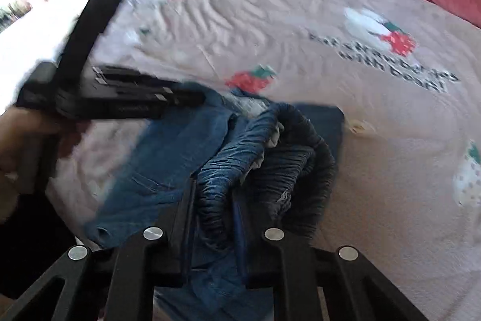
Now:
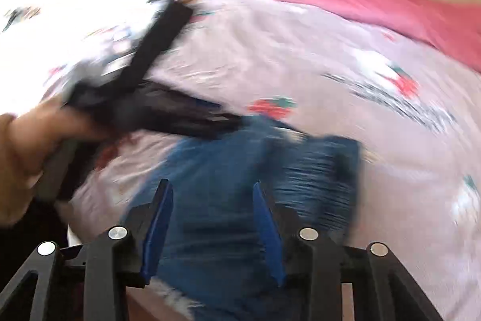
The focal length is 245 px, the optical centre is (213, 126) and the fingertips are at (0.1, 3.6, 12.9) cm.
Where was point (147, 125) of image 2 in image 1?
[94, 113]
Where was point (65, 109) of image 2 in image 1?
[19, 108]
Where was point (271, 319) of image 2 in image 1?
[241, 314]
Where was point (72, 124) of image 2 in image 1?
[28, 122]
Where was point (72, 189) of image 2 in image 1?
[46, 181]
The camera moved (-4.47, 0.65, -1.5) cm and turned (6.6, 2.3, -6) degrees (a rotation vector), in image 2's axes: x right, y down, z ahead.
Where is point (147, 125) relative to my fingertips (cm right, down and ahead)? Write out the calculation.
Match in image 1: (94, 113)
Lens distortion: too large to triangulate
Estimated depth ≈ 17.8 cm
Right of the camera = (x - centre x) · depth / focal length = (147 - 213) · 17.8 / 245 = -4.8 cm
Down from the camera = (y - centre y) · depth / focal length = (125 - 126) · 17.8 / 245 = -0.1 cm
Offset = (right, down, depth) - fingertips = (-4.8, -0.1, 17.8) - (0.1, 3.6, 12.9) = (-4.9, -3.7, 4.9) cm
Between the fingers? no
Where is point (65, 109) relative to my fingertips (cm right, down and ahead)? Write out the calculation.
Match in image 1: (19, 108)
Lens distortion: too large to triangulate
Estimated depth ≈ 16.8 cm
Right of the camera ≈ -11.7 cm
Down from the camera ≈ -1.3 cm
Offset = (right, down, depth) - fingertips = (-11.7, -1.3, 16.8) - (0.1, 3.6, 12.9) = (-11.8, -4.9, 3.9) cm
Between the fingers? no
